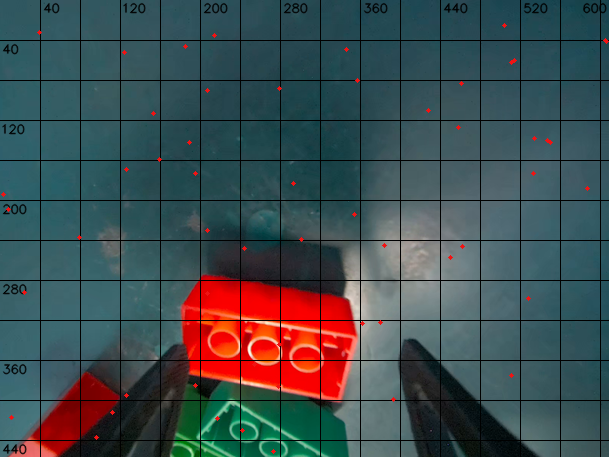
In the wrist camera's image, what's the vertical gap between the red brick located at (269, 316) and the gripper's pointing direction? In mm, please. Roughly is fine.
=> up by 16 mm
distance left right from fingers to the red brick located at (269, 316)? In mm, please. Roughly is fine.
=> left by 4 mm
